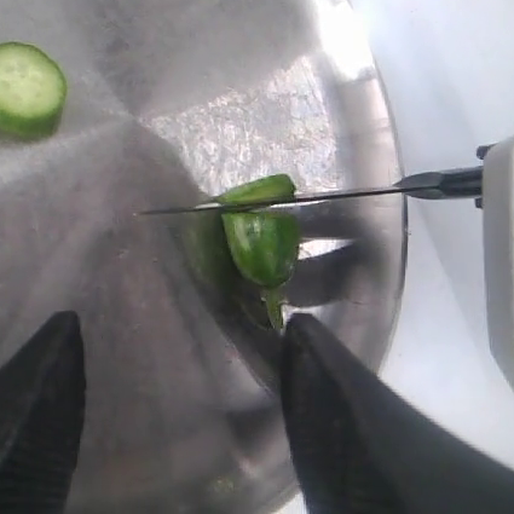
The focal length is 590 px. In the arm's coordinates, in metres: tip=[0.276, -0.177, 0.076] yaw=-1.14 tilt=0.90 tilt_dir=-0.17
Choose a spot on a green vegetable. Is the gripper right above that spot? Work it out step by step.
Green vegetable: pixel (261, 244)
Going straight down, the gripper lands at: (71, 370)
Gap right in the image: about 0.053 m
Gap up in the image: about 0.038 m
Image right, in the arm's axes = (cos(yaw), sin(yaw)) = (cos(-1.14), sin(-1.14)) = (0.418, -0.909)
Image up, in the arm's axes = (-sin(yaw), cos(yaw)) = (0.909, 0.418)
Move = gap right * image right + gap up * image up = 0.053 * (0.418, -0.909) + 0.038 * (0.909, 0.418) = (0.057, -0.032) m
New position = tip + move = (0.276, -0.177) + (0.057, -0.032) = (0.333, -0.209) m
Length of the move = sqrt(0.057^2 + (-0.032)^2) = 0.065 m
Lined up (within 0.02 m)? 0.065 >= 0.02, so no
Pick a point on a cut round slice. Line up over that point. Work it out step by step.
Cut round slice: pixel (19, 87)
Going straight down, the gripper lands at: (71, 370)
Gap right in the image: about -0.025 m
Gap up in the image: about 0.073 m
Image right, in the arm's axes = (cos(yaw), sin(yaw)) = (cos(-1.14), sin(-1.14)) = (0.418, -0.909)
Image up, in the arm's axes = (-sin(yaw), cos(yaw)) = (0.909, 0.418)
Move = gap right * image right + gap up * image up = -0.025 * (0.418, -0.909) + 0.073 * (0.909, 0.418) = (0.056, 0.053) m
New position = tip + move = (0.276, -0.177) + (0.056, 0.053) = (0.332, -0.124) m
Length of the move = sqrt(0.056^2 + 0.053^2) = 0.077 m
Already lined up (within 0.02 m)? 0.077 >= 0.02, so no
